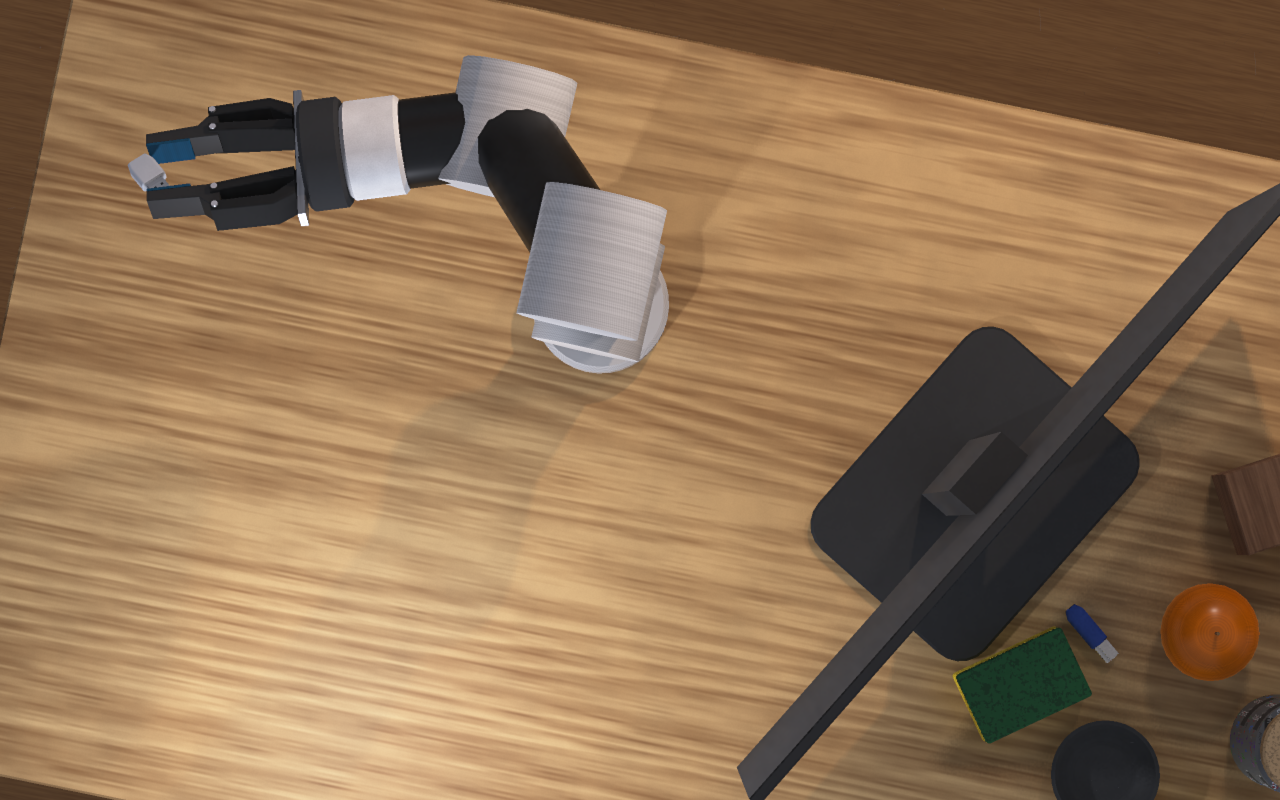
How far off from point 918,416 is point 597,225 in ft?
1.939

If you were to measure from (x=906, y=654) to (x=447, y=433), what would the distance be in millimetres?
391

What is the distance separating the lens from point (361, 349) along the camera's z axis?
9.928ft

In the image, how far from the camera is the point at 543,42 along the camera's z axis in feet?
9.953

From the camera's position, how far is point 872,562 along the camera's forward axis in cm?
301.0

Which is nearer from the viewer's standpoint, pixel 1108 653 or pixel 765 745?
pixel 765 745

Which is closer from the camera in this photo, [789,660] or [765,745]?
[765,745]

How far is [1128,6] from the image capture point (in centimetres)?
395.4

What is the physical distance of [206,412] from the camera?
302.5cm

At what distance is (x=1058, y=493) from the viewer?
9.882 feet

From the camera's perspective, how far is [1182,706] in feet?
9.897

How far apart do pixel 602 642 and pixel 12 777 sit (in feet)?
1.520

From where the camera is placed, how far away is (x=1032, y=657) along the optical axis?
297.9 cm

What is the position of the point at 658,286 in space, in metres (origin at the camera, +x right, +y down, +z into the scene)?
(0.014, -0.086, 2.992)

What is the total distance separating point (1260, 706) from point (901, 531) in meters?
0.301

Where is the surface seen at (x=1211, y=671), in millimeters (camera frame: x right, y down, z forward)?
(430, 204, 2961)

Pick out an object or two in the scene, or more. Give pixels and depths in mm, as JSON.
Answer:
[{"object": "plug", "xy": [1090, 632], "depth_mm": 3006}, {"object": "monitor", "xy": [985, 483], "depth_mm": 2742}]

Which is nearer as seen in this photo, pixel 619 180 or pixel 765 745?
pixel 765 745
